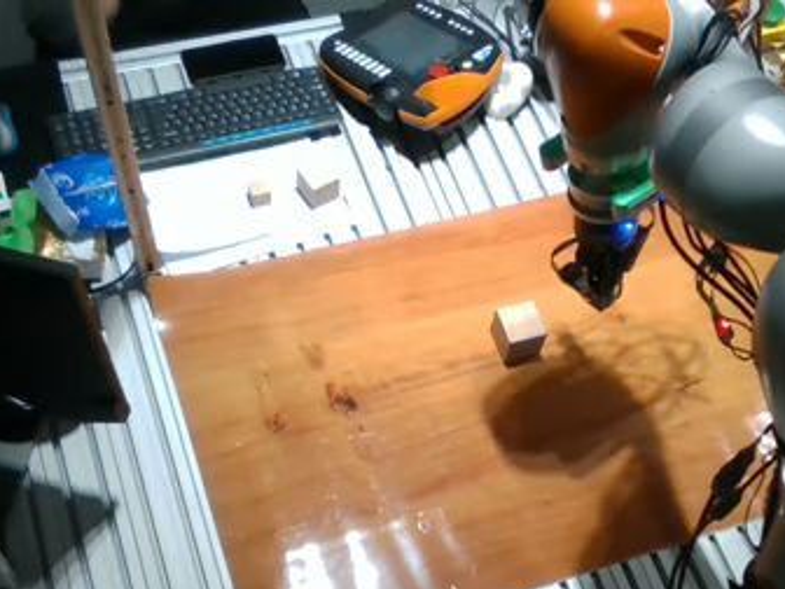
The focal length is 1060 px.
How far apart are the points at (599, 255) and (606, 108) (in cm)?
24.2
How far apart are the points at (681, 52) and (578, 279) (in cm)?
30.5
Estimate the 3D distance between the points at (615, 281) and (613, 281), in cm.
0.3
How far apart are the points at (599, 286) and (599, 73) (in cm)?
34.1
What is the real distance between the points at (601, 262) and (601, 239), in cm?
5.4
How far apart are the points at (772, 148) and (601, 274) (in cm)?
42.5
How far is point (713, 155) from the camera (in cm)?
87.9
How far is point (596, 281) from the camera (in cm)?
130.3
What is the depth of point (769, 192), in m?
0.867
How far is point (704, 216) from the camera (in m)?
0.904
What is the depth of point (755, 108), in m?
0.875
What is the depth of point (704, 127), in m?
0.888
